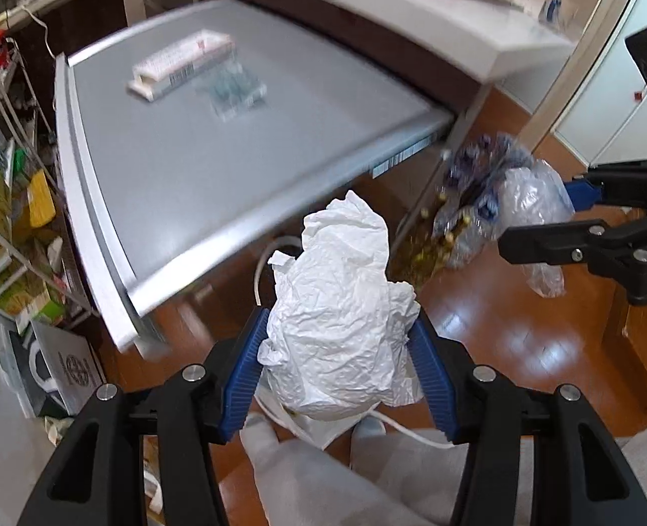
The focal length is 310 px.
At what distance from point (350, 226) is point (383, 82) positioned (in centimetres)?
30.3

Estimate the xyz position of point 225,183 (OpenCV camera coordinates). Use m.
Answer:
(-0.079, -0.063, 0.234)

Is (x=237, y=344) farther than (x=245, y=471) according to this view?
No

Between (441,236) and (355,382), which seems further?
(441,236)

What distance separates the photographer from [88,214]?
18.8 centimetres

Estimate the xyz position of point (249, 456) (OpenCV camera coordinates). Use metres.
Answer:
(-0.197, 0.508, 0.677)

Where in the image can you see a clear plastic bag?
(535, 210)

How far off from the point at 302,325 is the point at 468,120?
1.047 ft

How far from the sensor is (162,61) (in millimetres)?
281

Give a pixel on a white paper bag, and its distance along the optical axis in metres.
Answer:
(325, 428), 0.343 metres

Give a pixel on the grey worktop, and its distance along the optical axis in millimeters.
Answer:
(150,194), 222 millimeters

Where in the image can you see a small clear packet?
[235,90]

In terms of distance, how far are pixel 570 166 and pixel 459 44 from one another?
2009mm

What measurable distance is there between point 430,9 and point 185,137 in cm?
27.3

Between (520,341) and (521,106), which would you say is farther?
(521,106)

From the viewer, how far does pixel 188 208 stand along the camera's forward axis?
0.722 feet

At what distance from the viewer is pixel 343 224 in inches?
4.57

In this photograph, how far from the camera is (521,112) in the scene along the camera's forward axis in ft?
5.450

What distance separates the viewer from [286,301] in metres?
0.099

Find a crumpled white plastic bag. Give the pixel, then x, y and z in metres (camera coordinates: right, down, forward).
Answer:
[340,321], at (0.005, 0.018, 0.091)

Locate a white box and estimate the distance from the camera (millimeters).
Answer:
(180, 64), 279 millimeters

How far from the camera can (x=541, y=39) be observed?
279 mm

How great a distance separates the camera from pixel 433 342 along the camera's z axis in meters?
0.091
